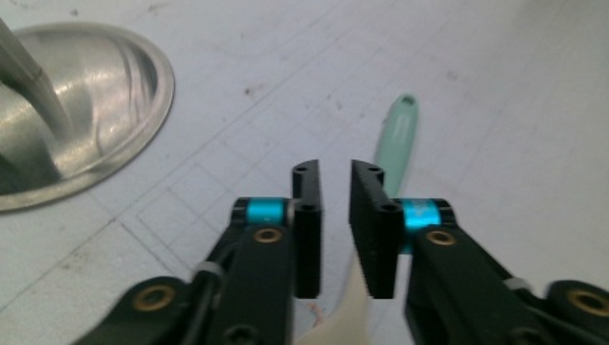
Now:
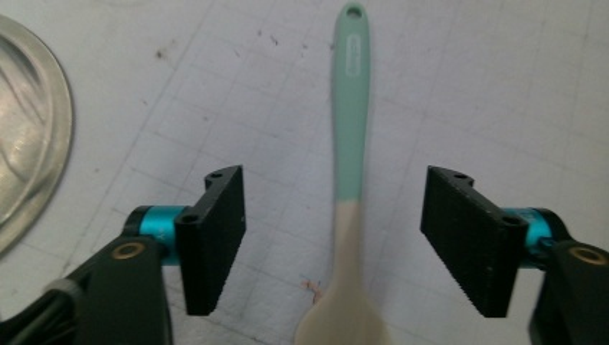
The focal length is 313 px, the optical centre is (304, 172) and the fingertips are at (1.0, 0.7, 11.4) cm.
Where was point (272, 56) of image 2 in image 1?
[334, 115]
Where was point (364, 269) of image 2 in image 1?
[370, 309]
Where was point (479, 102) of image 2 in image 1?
[507, 196]
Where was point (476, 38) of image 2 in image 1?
[510, 145]
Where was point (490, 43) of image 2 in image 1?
[523, 153]
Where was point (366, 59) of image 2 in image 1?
[411, 135]
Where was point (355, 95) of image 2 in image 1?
[396, 159]
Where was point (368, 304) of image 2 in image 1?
[368, 342]
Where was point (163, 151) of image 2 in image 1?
[224, 158]
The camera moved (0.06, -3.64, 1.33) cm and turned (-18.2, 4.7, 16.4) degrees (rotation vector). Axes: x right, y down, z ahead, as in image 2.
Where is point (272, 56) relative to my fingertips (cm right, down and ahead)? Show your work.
Same point in image 1: (334, 115)
Lens distortion: small
With the camera's turn undone = (334, 115) rotated by (18.2, -4.7, -16.4) degrees = (276, 0)
Shift in y = 0 - 56 = -56 px
Pixels from centre = 0 - 172 = -172 px
Depth = (focal length * move down - pixels from centre * move ahead) / shift = (313 * (-3.64) - (-172) * 1.33) / (-56) = (-1139.32 - (-228.76)) / (-56) = -910.56 / (-56) = 16.3 cm
Right of the camera = (x - centre x) * depth / focal length = (272 - 304) * 16.3 / 313 = -1.7 cm
Down from the camera = (y - centre y) * depth / focal length = (56 - 172) * 16.3 / 313 = -6.0 cm
Offset = (right, down, depth) - fingertips = (-1.7, -6.0, 16.3) - (1.0, 0.7, 11.4) = (-2.7, -6.7, 4.9) cm
Is that point where the fingertips would close? no
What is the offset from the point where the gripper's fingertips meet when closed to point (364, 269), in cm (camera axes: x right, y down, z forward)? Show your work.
Same point in image 1: (370, 309)
Lens distortion: small
With the camera's turn undone = (370, 309) rotated by (18.2, -4.7, -16.4) degrees = (359, 184)
Shift in y = 184 - 269 = -85 px
Pixels from centre = 184 - 172 = 12 px
Depth = (focal length * move down - pixels from centre * move ahead) / shift = (313 * (-3.64) - 12 * 1.33) / (-85) = (-1139.32 - 15.96) / (-85) = -1155.28 / (-85) = 13.6 cm
Right of the camera = (x - centre x) * depth / focal length = (364 - 304) * 13.6 / 313 = 2.6 cm
Down from the camera = (y - centre y) * depth / focal length = (269 - 172) * 13.6 / 313 = 4.2 cm
Offset = (right, down, depth) - fingertips = (2.6, 4.2, 13.6) - (1.0, 0.7, 11.4) = (1.6, 3.5, 2.2) cm
Is that point where the fingertips would close? no
